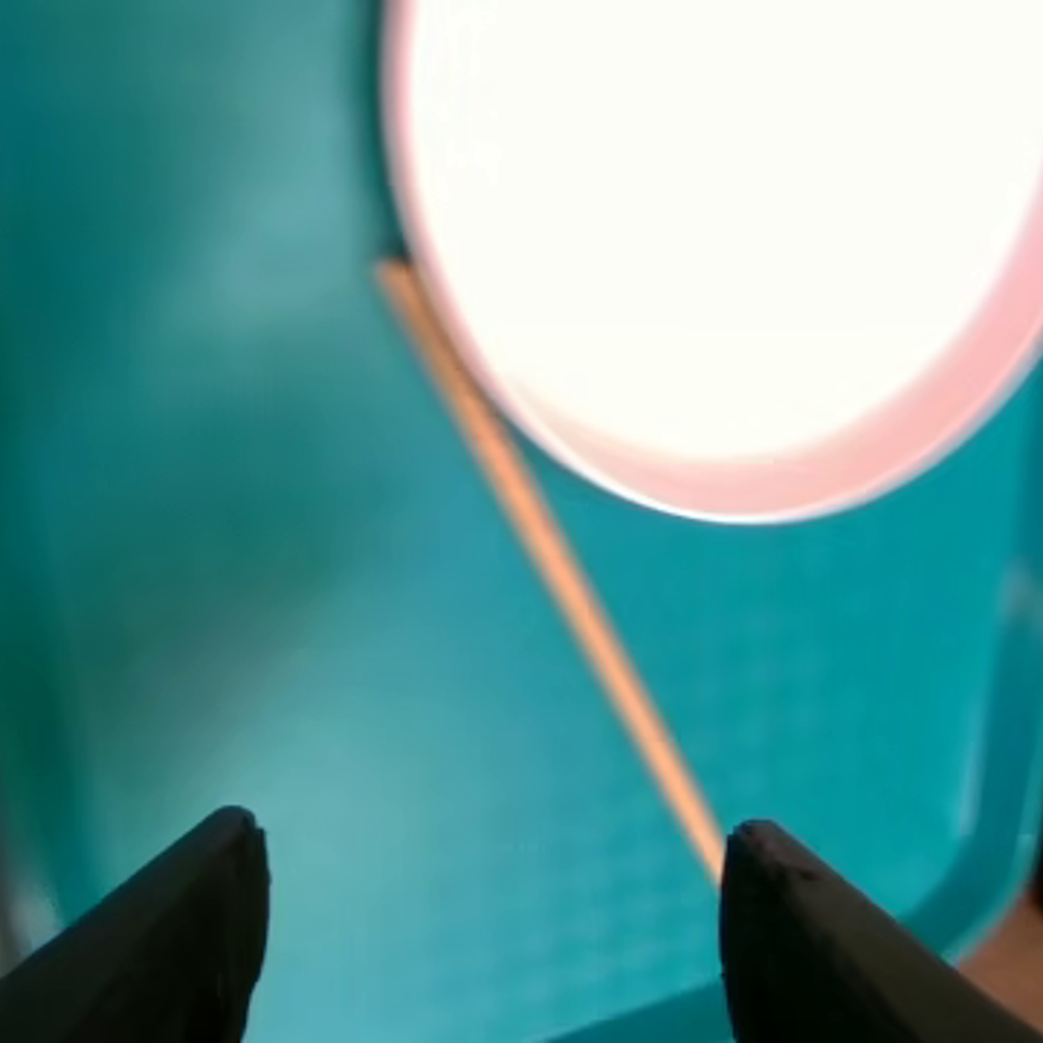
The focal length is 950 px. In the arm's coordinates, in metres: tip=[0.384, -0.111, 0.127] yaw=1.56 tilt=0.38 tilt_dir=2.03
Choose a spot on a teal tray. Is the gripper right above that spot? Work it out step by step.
Teal tray: pixel (253, 621)
Spot straight below the gripper: (301, 517)
Gap right in the image ≈ -0.013 m
Gap up in the image ≈ -0.023 m
Image right, in the arm's axes = (cos(yaw), sin(yaw)) = (cos(1.56), sin(1.56)) = (0.011, 1.000)
Image up, in the arm's axes = (-sin(yaw), cos(yaw)) = (-1.000, 0.011)
Move = gap right × image right + gap up × image up = -0.013 × (0.011, 1.000) + (-0.023) × (-1.000, 0.011) = (0.023, -0.013) m
Goal = tip + move = (0.384, -0.111) + (0.023, -0.013) = (0.407, -0.124) m
Distance to move = √(0.023² + (-0.013)²) = 0.026 m
Lined up (within 0.02 m)? 0.026 ≥ 0.02, so no
